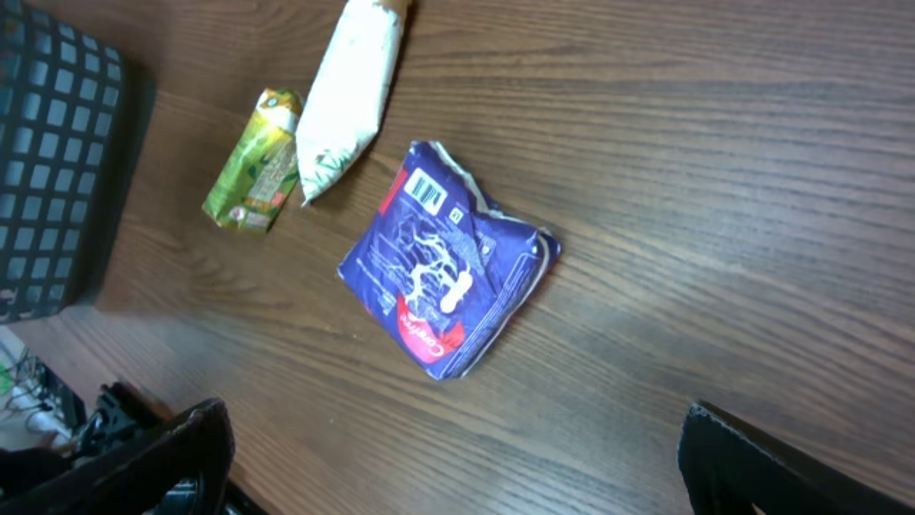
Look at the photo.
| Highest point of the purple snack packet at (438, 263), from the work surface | 6.5 cm |
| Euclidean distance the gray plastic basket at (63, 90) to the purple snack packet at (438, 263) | 47.4 cm |
